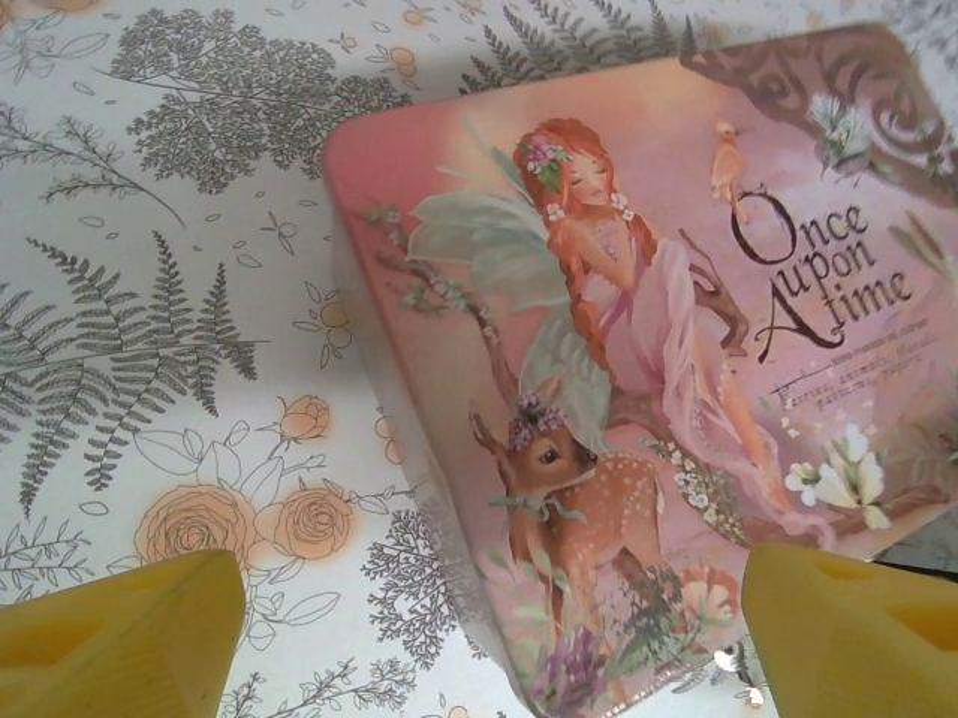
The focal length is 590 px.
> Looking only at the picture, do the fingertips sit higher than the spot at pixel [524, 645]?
Yes.
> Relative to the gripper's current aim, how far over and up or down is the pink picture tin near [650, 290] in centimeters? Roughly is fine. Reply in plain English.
Translate 5 centimetres to the right and 1 centimetre up.
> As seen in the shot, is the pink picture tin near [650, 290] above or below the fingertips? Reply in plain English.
The pink picture tin near [650, 290] appears above the fingertips in the shot.
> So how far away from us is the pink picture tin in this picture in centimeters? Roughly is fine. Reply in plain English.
18 centimetres, roughly.
